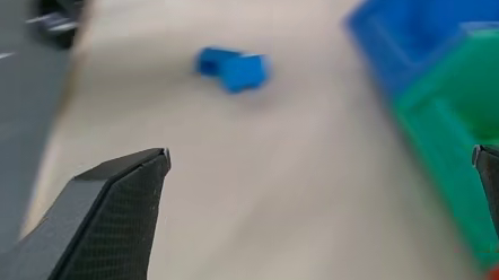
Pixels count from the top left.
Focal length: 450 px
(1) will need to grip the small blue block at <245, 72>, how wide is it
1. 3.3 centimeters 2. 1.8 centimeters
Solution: 1
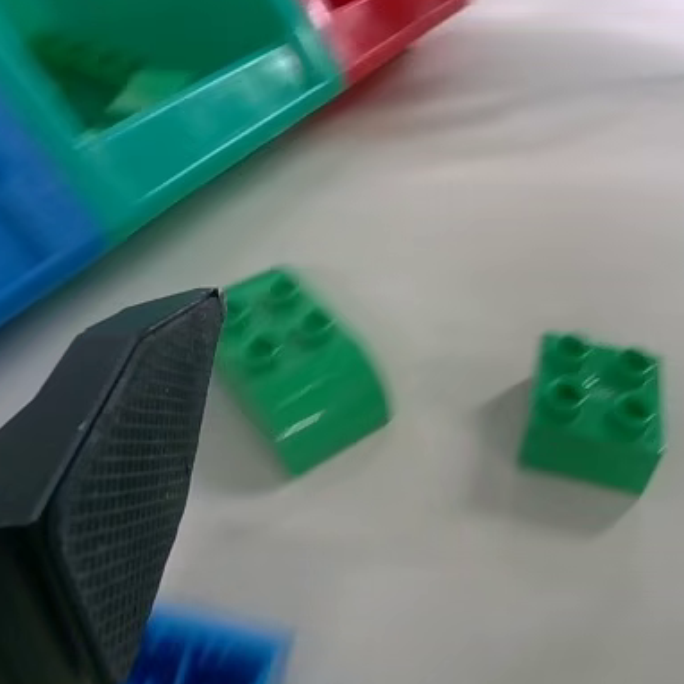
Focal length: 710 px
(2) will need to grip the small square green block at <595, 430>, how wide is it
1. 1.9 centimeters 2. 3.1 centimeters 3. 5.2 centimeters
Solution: 2
